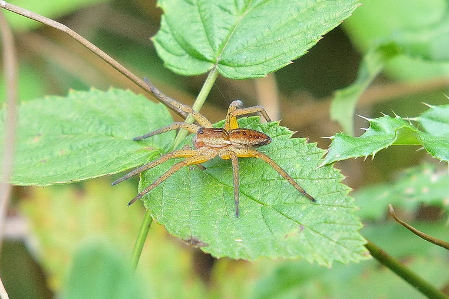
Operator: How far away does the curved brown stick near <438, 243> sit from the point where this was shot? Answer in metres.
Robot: Around 0.139 metres.
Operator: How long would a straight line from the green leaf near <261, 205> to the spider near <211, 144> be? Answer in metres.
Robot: Around 0.032 metres.
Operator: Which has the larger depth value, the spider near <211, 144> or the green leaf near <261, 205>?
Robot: The spider.
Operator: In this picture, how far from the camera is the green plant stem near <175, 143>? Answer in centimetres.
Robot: Around 14.4 centimetres.
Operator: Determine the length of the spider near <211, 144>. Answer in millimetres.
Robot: Around 42 millimetres.
